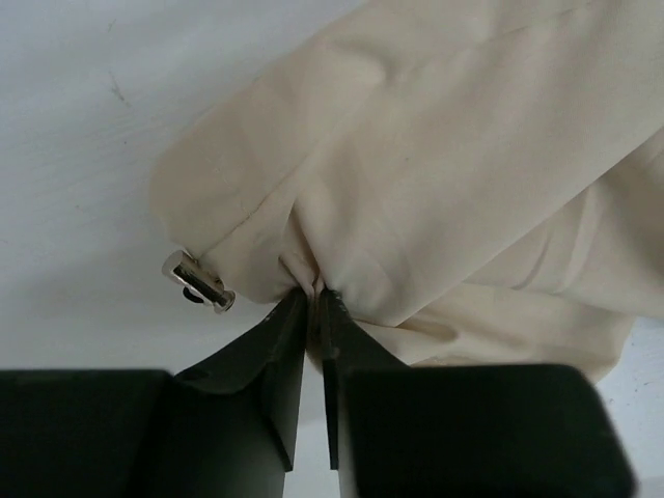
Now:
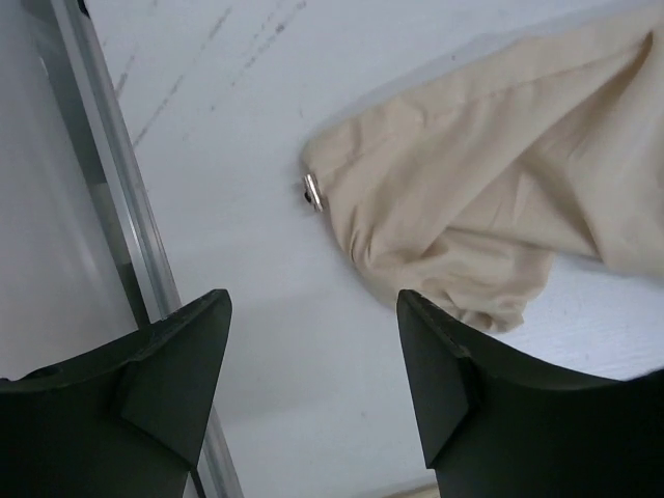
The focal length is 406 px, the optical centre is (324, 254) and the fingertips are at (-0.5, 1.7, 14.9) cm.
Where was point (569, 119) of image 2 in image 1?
out of view
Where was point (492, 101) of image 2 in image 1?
[564, 25]
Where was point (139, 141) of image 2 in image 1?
out of view
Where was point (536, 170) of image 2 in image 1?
[619, 184]
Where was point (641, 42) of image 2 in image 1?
out of view
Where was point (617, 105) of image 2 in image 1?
out of view
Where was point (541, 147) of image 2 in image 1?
[647, 152]
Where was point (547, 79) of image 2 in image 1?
out of view
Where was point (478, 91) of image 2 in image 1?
[526, 8]
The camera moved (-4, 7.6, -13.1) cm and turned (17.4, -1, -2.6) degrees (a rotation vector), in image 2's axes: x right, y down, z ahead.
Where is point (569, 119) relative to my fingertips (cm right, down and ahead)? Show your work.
Match in image 1: out of view, so can't triangulate
Depth ≈ 25.4 cm
Right of the camera ≈ 15.5 cm
Down from the camera ≈ -8.6 cm
From the fingertips = (right, down, depth) − fingertips = (15.5, -8.6, 25.4) − (-0.5, 1.7, 14.9) = (16.0, -10.3, 10.5) cm
Would closing now pinch that exact spot? no
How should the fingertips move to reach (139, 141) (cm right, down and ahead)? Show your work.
Match in image 1: out of view, so can't triangulate
Depth ≈ 27.2 cm
Right of the camera ≈ -12.5 cm
Down from the camera ≈ -7.7 cm
From the fingertips = (right, down, depth) − fingertips = (-12.5, -7.7, 27.2) − (-0.5, 1.7, 14.9) = (-12.0, -9.4, 12.3) cm
Would closing now pinch that exact spot? no
